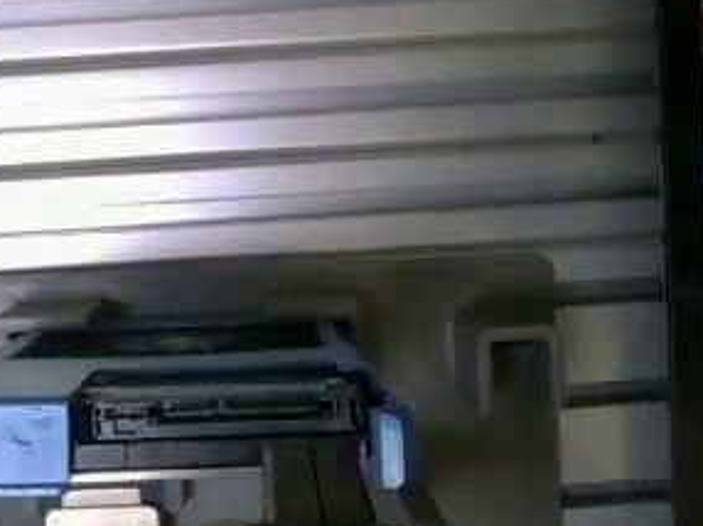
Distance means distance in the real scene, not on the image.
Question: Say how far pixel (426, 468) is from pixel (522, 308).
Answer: around 7.1 cm

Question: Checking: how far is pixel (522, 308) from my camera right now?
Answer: around 37.9 cm

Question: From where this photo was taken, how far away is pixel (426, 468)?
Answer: around 38.3 cm

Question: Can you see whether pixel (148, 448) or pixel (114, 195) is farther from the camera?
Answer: pixel (114, 195)

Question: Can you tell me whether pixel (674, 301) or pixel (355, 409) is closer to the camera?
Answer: pixel (355, 409)

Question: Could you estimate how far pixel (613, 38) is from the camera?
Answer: around 37.5 cm

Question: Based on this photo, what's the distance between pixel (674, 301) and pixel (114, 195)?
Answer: around 21.2 cm

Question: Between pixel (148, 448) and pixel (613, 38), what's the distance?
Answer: around 24.9 cm

